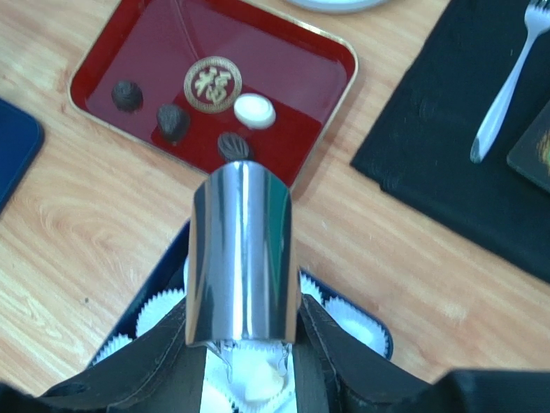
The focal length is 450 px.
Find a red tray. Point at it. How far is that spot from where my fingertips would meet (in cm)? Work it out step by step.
Where the fingertips would meet: at (245, 302), depth ≈ 14.9 cm
Red tray: at (295, 61), depth ≈ 42.1 cm
Forward = object depth - fingertip depth = 42.1 - 14.9 = 27.2 cm
Right of the fingertips ≈ 4.6 cm
Down from the fingertips ≈ -19.3 cm
Straight-line distance = √(forward² + right² + down²) = √(27.2² + 4.6² + (-19.3)²) = 33.7 cm
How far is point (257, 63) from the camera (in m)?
0.425
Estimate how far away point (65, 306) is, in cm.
41.2
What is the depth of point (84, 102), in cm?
43.8
